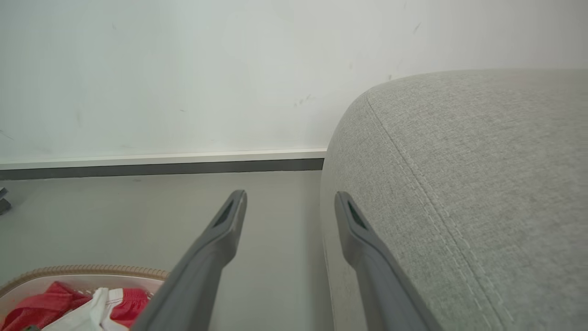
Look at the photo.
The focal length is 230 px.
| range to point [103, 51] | 43 cm |
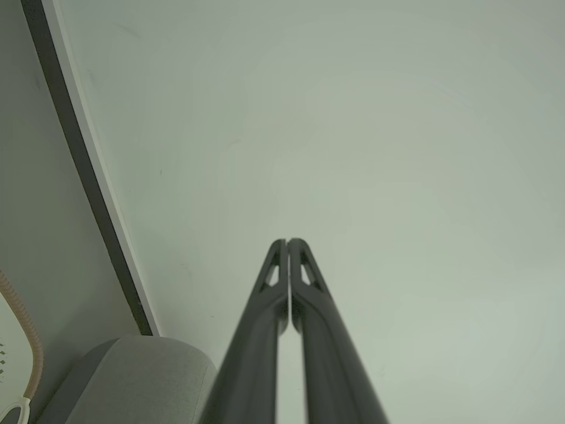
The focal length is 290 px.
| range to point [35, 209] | 54 cm |
